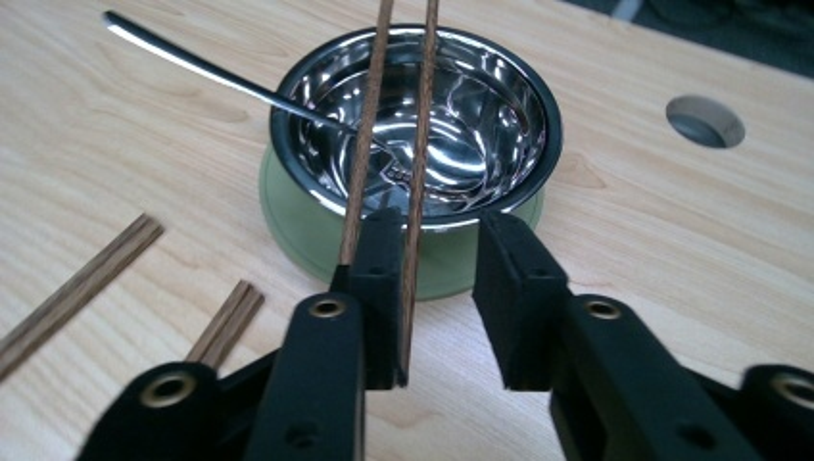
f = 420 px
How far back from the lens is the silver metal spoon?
6.4 inches

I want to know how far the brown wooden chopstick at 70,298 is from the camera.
7.7 inches

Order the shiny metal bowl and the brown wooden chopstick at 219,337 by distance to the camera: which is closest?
the brown wooden chopstick

